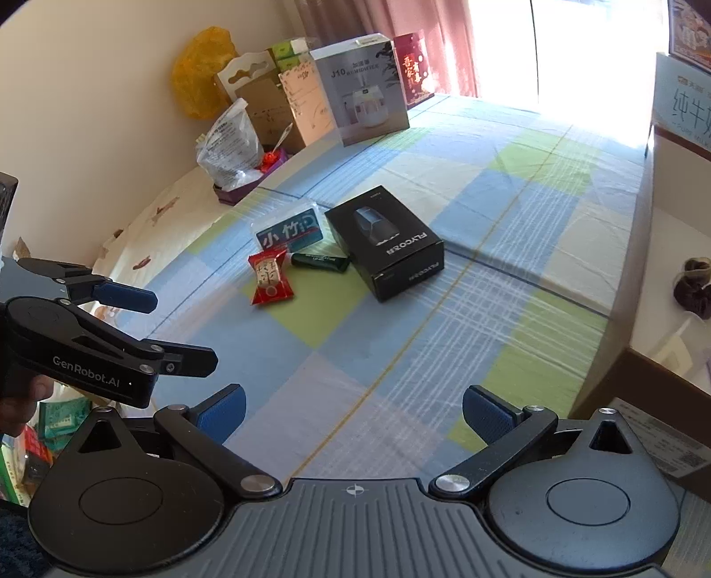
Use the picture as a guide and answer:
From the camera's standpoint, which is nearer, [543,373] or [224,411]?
[224,411]

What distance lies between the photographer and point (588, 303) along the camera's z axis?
10.26 inches

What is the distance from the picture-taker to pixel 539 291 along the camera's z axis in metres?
0.285

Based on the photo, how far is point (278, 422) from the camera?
274mm

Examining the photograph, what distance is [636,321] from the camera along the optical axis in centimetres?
12.5

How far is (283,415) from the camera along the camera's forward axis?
0.909 ft

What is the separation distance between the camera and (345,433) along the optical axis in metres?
0.255

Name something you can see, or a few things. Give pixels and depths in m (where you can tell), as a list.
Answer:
- dark green tube (320, 262): 0.375 m
- white humidifier carton (362, 95): 0.484 m
- black product box (386, 240): 0.318 m
- blue label (289, 231): 0.384 m
- dark scrunchie (693, 289)
- red snack packet (269, 276): 0.358 m

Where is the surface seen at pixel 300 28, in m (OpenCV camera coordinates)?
(-0.318, -1.669, 1.455)

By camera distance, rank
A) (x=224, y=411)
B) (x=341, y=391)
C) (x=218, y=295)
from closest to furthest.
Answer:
(x=224, y=411) < (x=341, y=391) < (x=218, y=295)

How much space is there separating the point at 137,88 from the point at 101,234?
2.514ft

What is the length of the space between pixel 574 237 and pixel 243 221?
1.527 feet

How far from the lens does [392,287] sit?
1.037 feet

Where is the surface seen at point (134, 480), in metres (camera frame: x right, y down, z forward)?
(-0.044, 0.034, 0.049)

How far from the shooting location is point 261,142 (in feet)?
4.088

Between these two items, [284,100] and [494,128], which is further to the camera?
[284,100]

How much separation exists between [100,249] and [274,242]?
155.1 cm

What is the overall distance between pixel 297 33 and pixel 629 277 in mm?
2176
